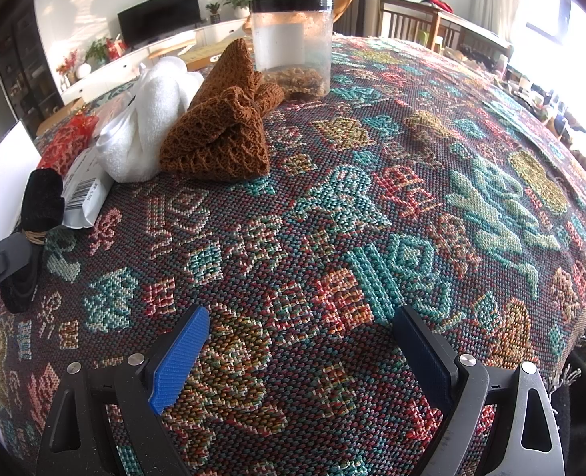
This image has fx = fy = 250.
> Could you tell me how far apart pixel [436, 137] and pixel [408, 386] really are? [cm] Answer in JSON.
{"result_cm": 20.9}
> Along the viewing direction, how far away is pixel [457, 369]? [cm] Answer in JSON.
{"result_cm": 6.1}
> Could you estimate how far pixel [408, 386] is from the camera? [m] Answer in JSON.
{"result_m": 0.092}
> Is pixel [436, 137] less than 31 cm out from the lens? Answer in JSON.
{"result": true}
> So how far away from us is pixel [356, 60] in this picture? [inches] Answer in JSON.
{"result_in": 13.2}
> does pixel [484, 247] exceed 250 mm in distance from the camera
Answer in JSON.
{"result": false}
